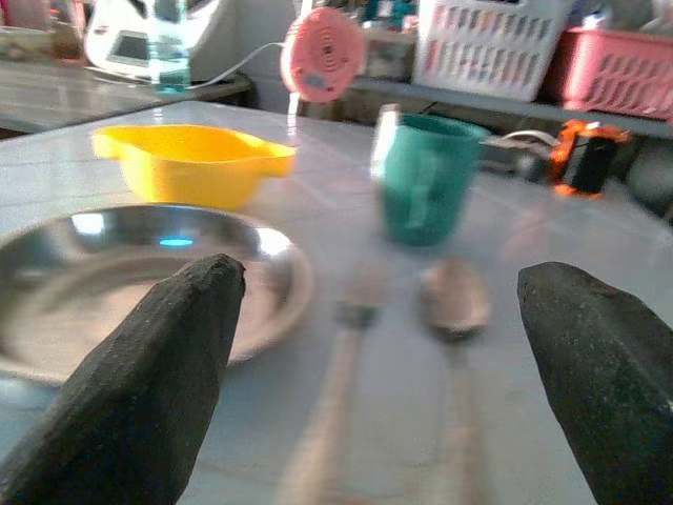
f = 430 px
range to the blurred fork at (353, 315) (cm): 25.0
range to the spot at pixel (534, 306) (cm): 9.5
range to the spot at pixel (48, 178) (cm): 38.1
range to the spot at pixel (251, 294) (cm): 24.5
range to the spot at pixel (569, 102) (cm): 72.8
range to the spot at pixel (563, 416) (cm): 8.2
